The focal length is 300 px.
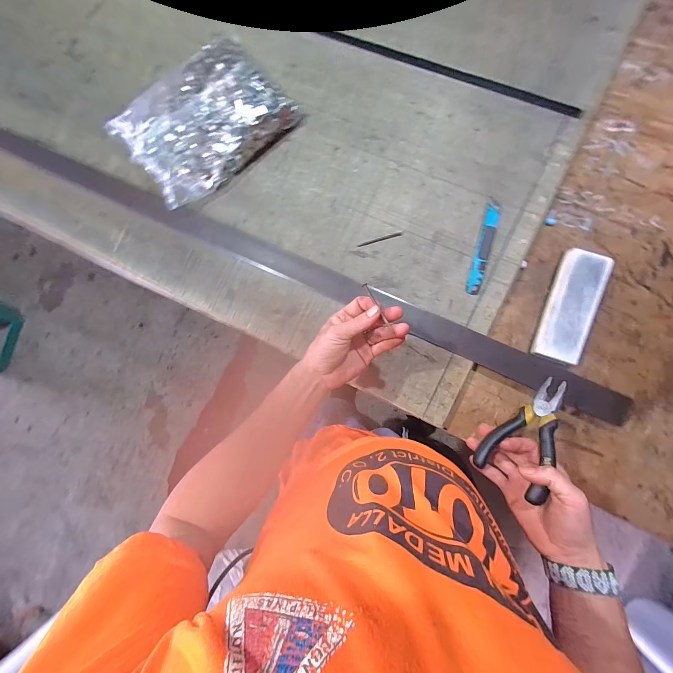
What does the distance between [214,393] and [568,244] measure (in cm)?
140.6

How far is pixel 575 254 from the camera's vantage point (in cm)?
47.8

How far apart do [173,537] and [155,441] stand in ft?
4.443

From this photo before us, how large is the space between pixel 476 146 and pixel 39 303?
6.817 ft

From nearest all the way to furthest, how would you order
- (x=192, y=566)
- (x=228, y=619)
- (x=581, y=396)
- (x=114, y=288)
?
(x=228, y=619) < (x=192, y=566) < (x=581, y=396) < (x=114, y=288)

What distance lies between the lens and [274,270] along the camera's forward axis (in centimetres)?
54.8

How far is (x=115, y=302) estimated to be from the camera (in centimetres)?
148.6

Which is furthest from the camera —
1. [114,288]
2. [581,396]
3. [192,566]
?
[114,288]

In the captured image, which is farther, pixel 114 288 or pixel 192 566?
pixel 114 288

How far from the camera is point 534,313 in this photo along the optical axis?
508mm

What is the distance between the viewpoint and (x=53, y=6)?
64.7cm

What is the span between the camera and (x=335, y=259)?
53.6 cm

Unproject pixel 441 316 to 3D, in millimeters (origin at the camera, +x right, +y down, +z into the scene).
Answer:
(179, -33, 507)

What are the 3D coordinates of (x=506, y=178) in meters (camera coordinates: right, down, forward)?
(0.287, -0.267, 0.505)

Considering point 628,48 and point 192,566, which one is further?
point 628,48

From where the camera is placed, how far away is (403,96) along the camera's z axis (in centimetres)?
54.5

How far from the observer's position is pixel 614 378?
1.607ft

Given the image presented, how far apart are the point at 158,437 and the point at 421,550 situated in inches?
61.50

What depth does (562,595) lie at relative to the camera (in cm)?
32.7

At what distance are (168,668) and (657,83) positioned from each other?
938mm

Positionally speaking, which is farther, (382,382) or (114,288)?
(114,288)

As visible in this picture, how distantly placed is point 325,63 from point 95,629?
0.810 m

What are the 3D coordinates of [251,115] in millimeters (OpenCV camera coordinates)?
(-146, -380, 515)
